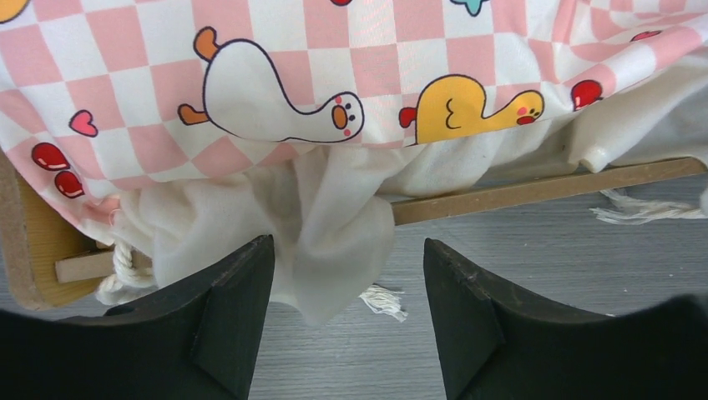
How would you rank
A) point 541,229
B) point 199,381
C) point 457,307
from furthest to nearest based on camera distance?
point 541,229 > point 457,307 > point 199,381

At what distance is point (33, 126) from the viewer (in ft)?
0.41

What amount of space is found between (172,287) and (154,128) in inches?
2.12

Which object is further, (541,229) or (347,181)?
(541,229)

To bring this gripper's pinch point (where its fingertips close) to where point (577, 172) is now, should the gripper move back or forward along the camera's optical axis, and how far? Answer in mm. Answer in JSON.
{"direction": "forward", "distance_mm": 42}

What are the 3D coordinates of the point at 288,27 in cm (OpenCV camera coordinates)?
(-1.9, -5.2, 10.7)

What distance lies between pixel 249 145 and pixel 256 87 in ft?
0.07

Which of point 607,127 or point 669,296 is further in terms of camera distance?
point 669,296

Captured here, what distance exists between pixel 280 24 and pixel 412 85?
0.05 meters

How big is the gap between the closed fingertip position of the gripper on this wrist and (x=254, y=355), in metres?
0.05

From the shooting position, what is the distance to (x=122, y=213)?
0.470 ft

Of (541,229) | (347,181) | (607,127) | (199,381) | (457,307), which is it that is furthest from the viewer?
(541,229)

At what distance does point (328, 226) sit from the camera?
138mm

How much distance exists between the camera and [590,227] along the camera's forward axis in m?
0.29

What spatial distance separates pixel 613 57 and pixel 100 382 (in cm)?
17.0

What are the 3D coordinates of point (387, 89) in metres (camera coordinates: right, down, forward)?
(0.011, -0.038, 0.121)

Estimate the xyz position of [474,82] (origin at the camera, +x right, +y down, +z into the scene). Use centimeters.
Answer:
(4.0, -4.0, 12.0)

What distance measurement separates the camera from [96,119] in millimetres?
115

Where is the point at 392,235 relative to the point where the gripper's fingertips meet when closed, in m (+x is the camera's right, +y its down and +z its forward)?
(0.019, -0.004, 0.002)

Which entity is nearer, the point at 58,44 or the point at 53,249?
the point at 58,44

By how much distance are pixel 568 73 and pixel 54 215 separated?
8.22 inches

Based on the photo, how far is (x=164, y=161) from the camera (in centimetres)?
12.1

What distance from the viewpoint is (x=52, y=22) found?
4.13 inches

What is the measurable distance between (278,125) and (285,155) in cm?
1.6

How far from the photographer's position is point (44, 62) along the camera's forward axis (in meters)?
0.11

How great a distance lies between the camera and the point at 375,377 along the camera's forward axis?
0.879 feet

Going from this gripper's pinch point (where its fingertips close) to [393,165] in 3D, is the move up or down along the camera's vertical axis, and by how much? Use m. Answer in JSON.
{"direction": "up", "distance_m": 0.033}
